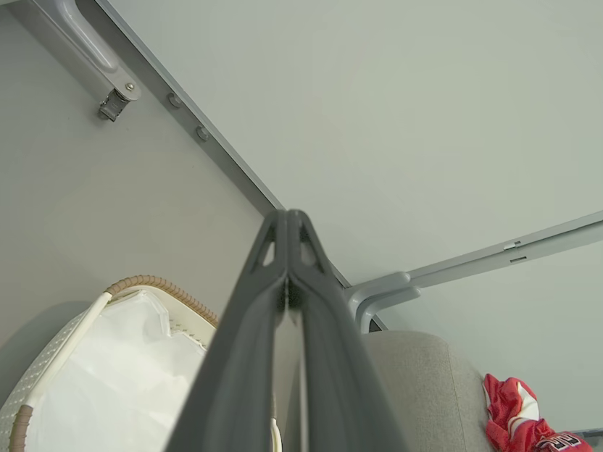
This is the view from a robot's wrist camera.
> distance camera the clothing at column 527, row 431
About 22.0 inches.
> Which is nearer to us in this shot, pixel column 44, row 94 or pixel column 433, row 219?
Pixel column 44, row 94.
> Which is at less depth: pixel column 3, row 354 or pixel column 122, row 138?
Pixel column 3, row 354.
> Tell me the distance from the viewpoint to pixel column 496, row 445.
About 22.7 inches.
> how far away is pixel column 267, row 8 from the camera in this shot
About 21.9 inches.
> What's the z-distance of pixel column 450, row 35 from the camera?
About 21.7 inches.
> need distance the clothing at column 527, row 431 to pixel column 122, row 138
About 32.1 inches.
